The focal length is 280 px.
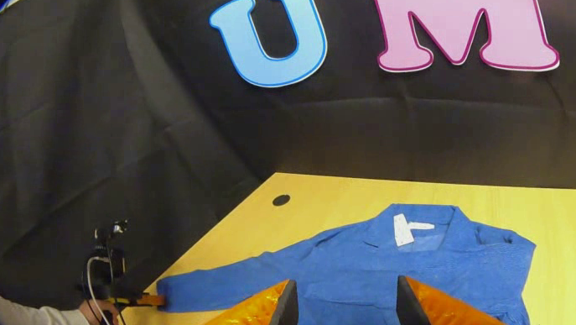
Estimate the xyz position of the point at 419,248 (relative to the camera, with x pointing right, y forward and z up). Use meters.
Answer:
(0.243, 0.439, -0.186)

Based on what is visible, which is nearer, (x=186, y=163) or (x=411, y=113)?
(x=411, y=113)

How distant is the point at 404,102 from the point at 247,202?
599 millimetres

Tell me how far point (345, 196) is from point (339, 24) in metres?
0.497

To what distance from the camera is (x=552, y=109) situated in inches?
12.68

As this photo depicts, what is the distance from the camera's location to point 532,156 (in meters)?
0.407

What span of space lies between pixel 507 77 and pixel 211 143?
3.223 feet

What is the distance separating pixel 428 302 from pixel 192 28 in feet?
3.017

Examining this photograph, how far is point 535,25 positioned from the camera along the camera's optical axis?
10.07 inches

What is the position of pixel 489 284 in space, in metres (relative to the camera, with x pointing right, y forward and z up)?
(0.301, 0.288, -0.214)

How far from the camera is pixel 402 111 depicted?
22.11 inches

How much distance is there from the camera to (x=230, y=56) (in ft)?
2.372

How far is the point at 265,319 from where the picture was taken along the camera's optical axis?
0.331 feet

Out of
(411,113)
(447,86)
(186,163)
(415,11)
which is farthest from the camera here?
(186,163)

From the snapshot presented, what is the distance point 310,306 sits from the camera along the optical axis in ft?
1.355

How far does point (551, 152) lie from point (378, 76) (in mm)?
440

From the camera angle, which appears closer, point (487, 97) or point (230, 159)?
point (487, 97)

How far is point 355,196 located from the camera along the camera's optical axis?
69.9 cm

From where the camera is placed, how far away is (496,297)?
10.16 inches

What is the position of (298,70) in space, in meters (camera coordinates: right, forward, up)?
(0.017, 0.646, 0.264)

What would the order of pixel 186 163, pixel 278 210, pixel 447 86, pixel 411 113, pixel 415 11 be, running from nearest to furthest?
1. pixel 415 11
2. pixel 447 86
3. pixel 411 113
4. pixel 278 210
5. pixel 186 163

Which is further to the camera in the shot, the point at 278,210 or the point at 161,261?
the point at 161,261

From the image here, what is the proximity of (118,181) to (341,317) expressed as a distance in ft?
3.298
